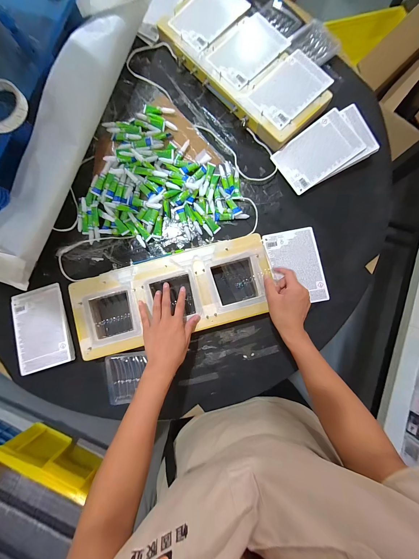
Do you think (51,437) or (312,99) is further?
(51,437)

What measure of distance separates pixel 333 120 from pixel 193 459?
2.365ft

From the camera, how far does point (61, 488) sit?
0.55 metres

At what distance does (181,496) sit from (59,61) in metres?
0.73

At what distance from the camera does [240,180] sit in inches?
20.69

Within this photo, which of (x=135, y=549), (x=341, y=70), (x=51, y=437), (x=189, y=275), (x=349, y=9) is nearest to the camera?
(x=135, y=549)

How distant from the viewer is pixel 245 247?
1.565ft

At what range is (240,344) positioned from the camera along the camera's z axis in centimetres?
49.6

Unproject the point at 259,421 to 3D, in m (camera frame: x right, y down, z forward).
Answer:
(0.092, 0.258, 0.407)

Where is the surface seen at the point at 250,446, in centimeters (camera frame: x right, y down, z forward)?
(5.6, 22.7, 30.4)

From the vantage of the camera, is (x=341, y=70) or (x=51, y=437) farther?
(x=51, y=437)

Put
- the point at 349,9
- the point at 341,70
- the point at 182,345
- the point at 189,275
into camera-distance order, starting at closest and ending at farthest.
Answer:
the point at 182,345, the point at 189,275, the point at 341,70, the point at 349,9

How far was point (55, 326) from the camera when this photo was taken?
0.50 m

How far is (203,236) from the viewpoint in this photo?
1.709ft

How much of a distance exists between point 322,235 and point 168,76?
0.55 meters

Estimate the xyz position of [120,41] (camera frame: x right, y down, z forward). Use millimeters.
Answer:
(-195, -523, 491)

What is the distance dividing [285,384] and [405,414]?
240 mm

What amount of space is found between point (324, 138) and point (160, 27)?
1.542ft

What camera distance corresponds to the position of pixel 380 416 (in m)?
0.49

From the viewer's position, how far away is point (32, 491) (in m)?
0.55

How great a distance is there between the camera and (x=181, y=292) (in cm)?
46.4

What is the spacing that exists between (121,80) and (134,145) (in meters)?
0.19

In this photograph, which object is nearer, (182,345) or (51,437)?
(182,345)
